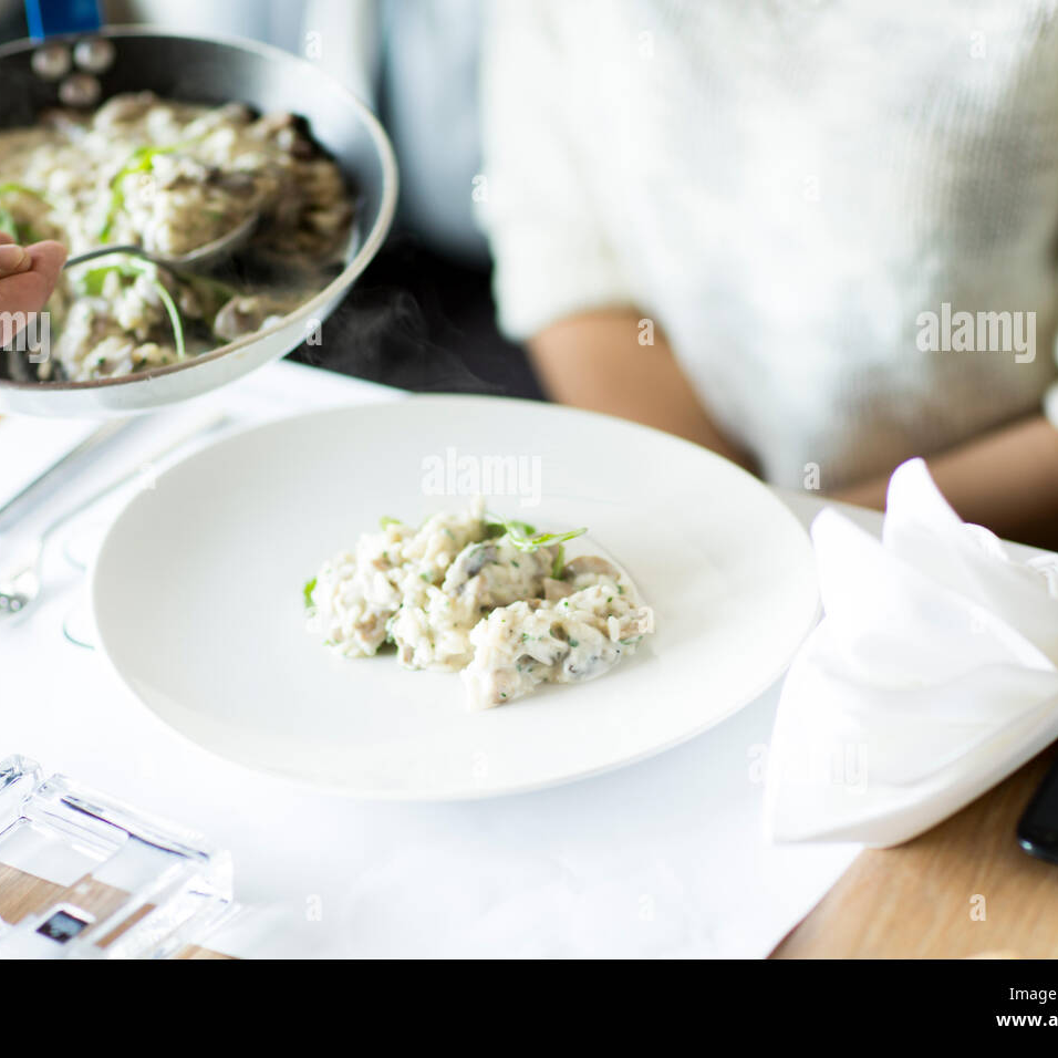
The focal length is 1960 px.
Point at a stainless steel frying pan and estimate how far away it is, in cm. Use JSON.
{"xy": [168, 75], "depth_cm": 96.4}
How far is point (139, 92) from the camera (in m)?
0.965
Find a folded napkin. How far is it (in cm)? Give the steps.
Position in the image: (926, 670)
Edges: (774, 839), (1038, 555)
Size in the image = sqrt((1038 - 774)**2 + (839 - 555)**2) = 388 px
Physical size ~ 13.8 cm
Distance from the camera = focal length * physical size / size in the image = 1960 * 13.8 / 388 = 69.7 cm
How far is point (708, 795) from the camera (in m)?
0.744
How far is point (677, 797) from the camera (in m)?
0.743
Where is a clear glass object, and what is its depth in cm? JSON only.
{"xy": [44, 877], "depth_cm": 71.4}
